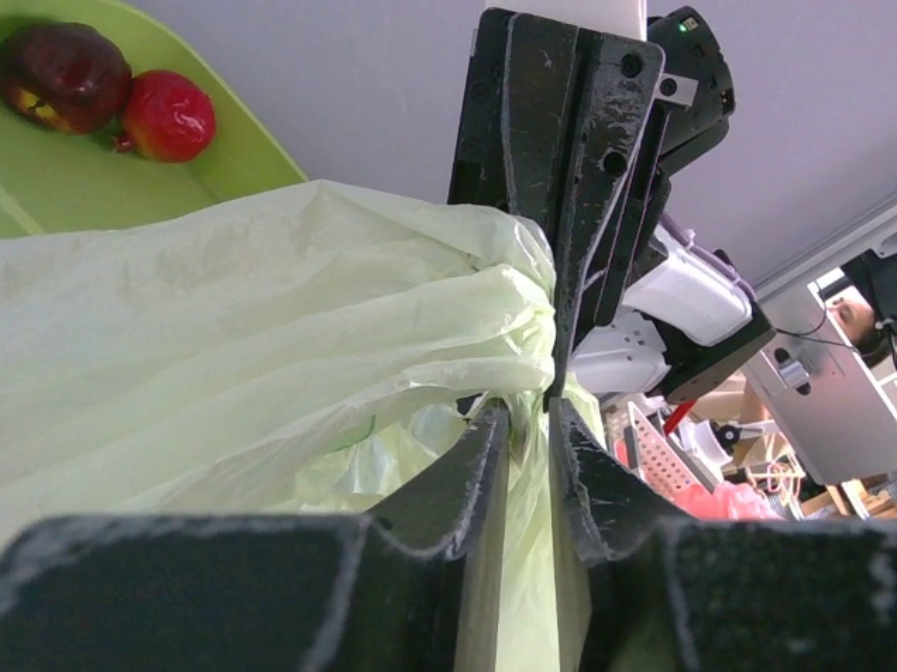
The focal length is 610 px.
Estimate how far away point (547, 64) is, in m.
0.188
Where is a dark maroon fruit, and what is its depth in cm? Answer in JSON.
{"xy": [61, 73], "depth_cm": 43.1}
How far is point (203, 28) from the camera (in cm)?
64.1
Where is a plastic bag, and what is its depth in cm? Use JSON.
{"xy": [216, 352], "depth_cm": 17.2}
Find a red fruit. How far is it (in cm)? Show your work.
Location: (167, 116)
Edge pixels: (157, 159), (184, 76)
Apparent size = sqrt((184 - 157)^2 + (159 - 76)^2) = 87 px
True size: about 7.4 cm
Depth = focal length * true size / apparent size = 610 * 7.4 / 87 = 51.9 cm
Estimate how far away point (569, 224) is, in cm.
18.2
